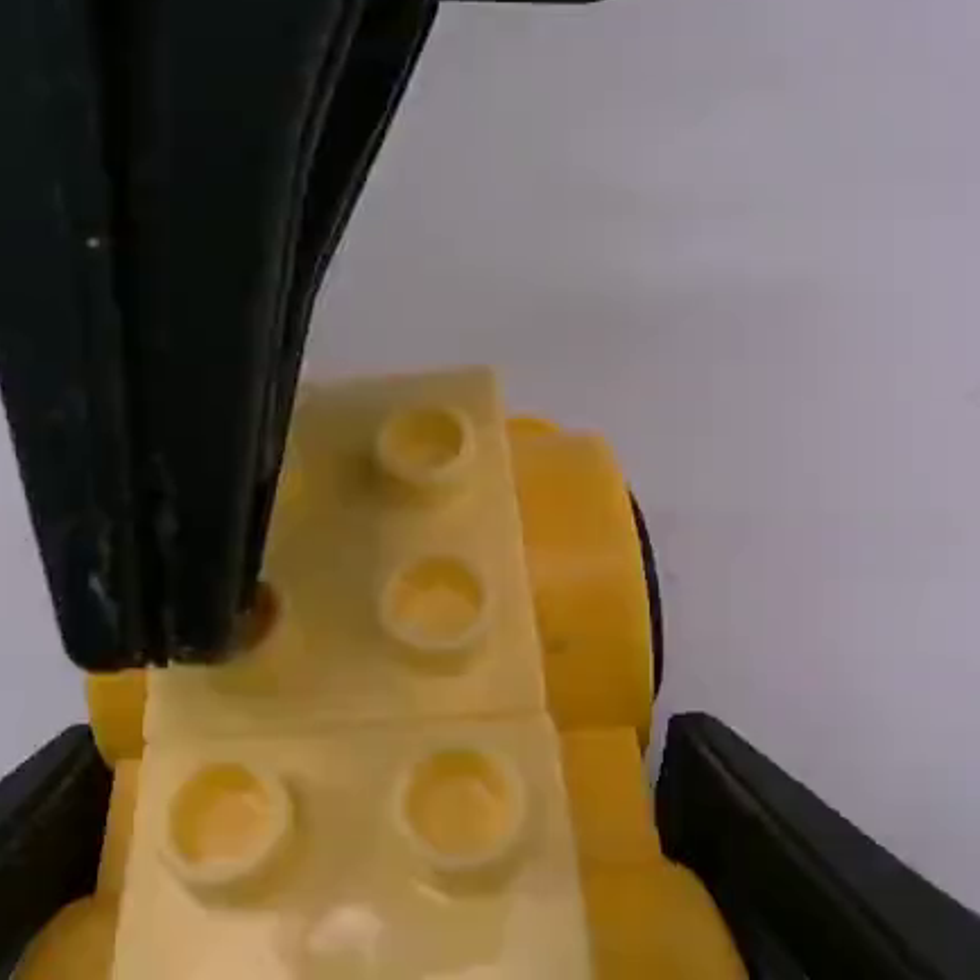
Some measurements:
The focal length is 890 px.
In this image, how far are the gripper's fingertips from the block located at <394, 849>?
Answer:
33mm.
